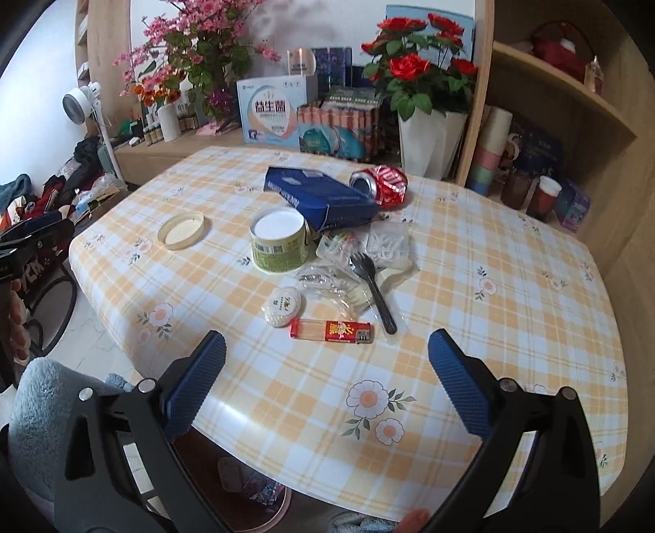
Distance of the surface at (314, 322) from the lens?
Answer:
About 10.6 inches.
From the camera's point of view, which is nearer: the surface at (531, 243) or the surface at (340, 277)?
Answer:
The surface at (340, 277).
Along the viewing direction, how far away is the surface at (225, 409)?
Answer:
About 7.8 inches.
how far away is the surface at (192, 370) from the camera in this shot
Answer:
About 2.9 inches.
